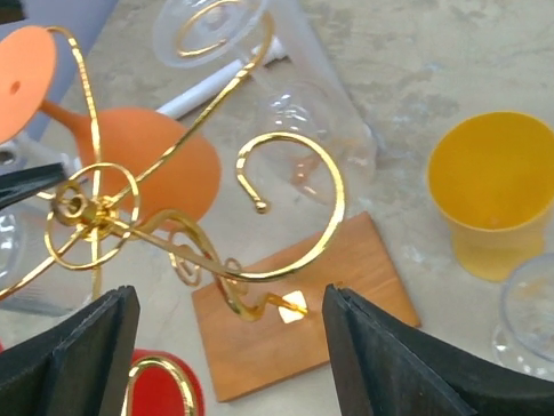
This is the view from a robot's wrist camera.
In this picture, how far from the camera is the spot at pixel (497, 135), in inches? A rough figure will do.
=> 14 in
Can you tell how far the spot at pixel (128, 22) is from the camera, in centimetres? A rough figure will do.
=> 79 cm
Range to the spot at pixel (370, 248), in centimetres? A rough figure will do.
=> 49 cm
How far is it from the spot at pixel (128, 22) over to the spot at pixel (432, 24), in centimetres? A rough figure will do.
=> 48 cm
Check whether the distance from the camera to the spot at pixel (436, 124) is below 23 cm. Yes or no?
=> no
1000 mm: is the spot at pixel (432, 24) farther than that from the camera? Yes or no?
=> no
